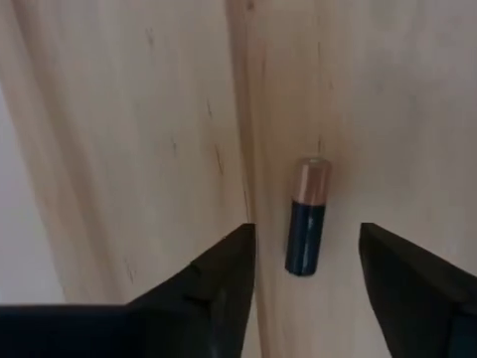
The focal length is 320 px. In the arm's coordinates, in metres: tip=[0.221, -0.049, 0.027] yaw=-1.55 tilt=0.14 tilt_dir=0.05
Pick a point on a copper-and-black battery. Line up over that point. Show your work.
Copper-and-black battery: pixel (305, 216)
Spot straight below the gripper: (300, 218)
Error right in the picture ≈ 0.002 m
Error up in the picture ≈ 0.001 m
Picture right, in the arm's axes = (cos(yaw), sin(yaw)) = (cos(-1.55), sin(-1.55)) = (0.021, -1.000)
Picture up, in the arm's axes = (-sin(yaw), cos(yaw)) = (1.000, 0.021)
Move = error right · picture right + error up · picture up = 0.002 · (0.021, -1.000) + 0.001 · (1.000, 0.021) = (0.001, -0.002) m
Goal = tip + move = (0.221, -0.049) + (0.001, -0.002) = (0.222, -0.051) m
Length of the move = √(0.001² + (-0.002)²) = 0.002 m
Lined up before the move (within 0.02 m)? 0.002 < 0.02, so yes
